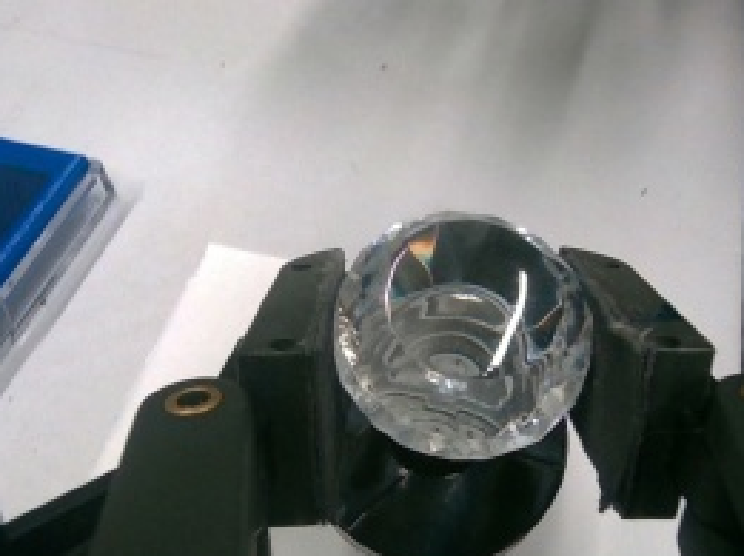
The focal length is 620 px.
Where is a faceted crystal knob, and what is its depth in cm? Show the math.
Pixel: (463, 315)
Edges: (337, 336), (588, 336)
Size in pixels = 588 − 337 = 251 px
True size ≈ 3.2 cm
Distance = focal length × true size ÷ size in pixels = 620 × 3.2 ÷ 251 = 7.9 cm
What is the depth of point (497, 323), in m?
0.079
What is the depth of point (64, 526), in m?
0.068
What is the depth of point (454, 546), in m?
0.101
